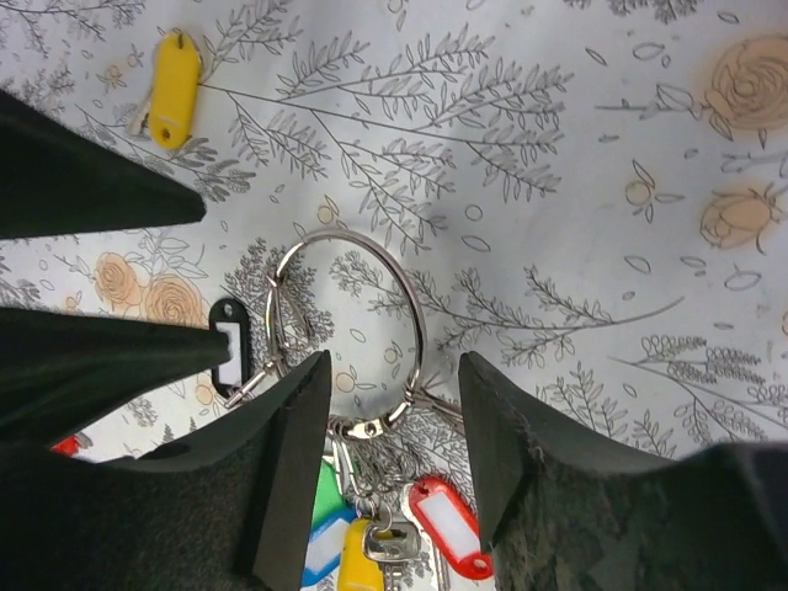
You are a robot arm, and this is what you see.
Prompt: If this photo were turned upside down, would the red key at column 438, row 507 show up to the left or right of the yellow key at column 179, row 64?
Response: left

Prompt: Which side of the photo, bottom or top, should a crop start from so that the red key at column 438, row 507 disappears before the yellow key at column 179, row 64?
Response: bottom

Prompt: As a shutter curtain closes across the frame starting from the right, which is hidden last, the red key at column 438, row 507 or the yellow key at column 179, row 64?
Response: the yellow key

